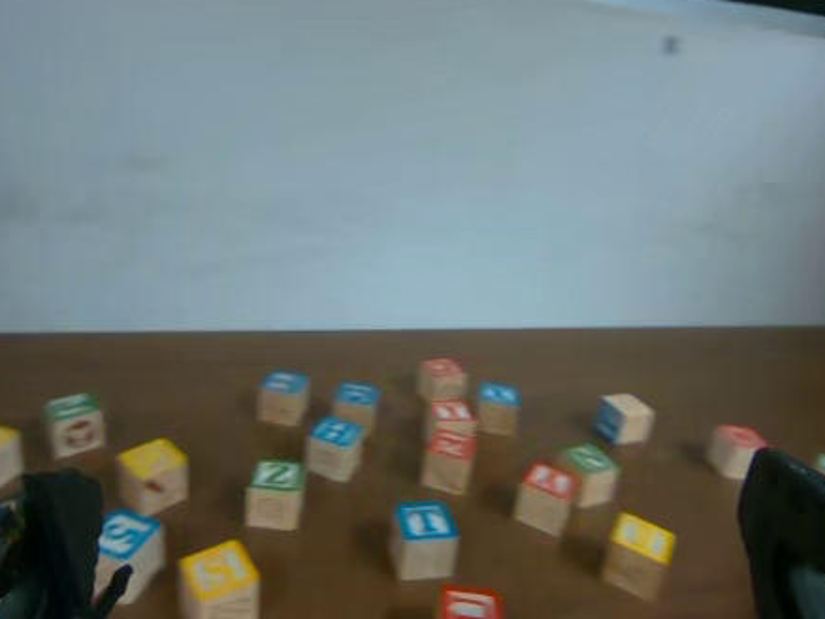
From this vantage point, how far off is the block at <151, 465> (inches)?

14.9 inches.

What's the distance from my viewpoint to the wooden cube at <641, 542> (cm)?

36.3 centimeters.

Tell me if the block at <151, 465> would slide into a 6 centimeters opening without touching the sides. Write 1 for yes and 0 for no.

1

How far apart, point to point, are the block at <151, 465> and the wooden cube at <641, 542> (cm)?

30.1 centimeters.

